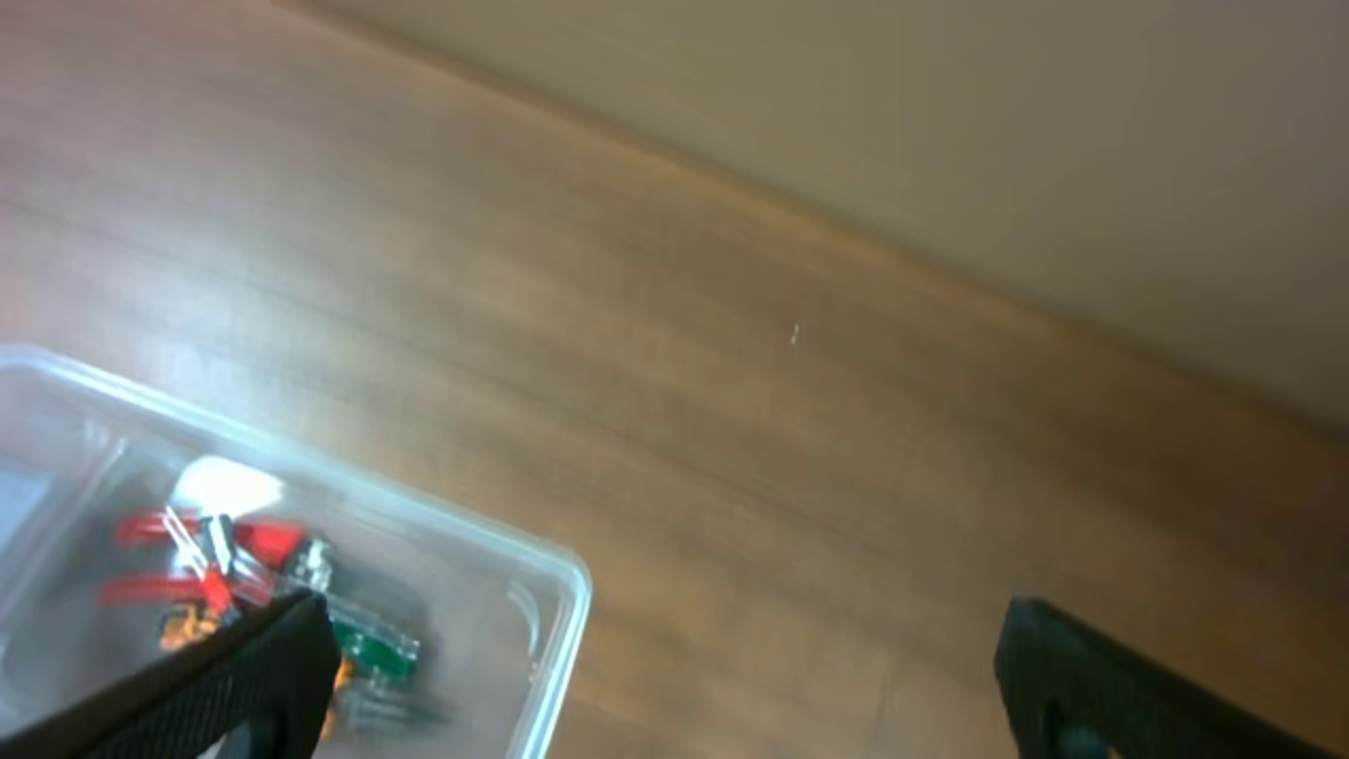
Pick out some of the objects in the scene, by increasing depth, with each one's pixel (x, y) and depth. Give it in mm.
red handled tool: [230, 563]; 380 mm
clear plastic bin: [498, 612]; 400 mm

